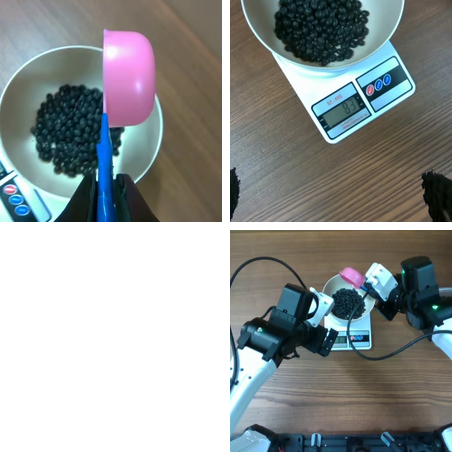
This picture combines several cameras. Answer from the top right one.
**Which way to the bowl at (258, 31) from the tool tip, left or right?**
Left.

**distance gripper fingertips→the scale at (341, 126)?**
18.5 cm.

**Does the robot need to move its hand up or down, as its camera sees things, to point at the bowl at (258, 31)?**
Up.

